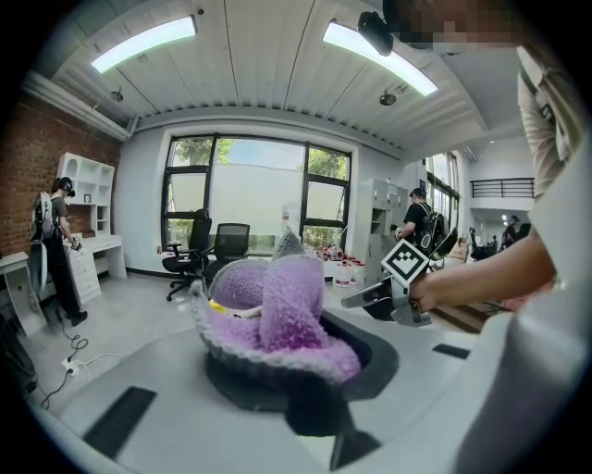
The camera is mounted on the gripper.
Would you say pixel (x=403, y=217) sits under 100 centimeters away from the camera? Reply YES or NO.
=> NO
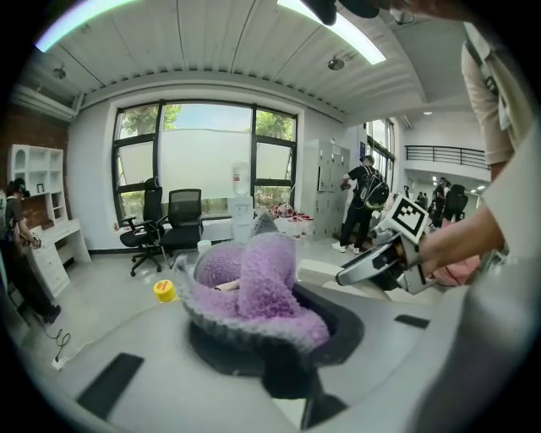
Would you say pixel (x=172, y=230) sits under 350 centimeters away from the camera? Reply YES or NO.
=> YES
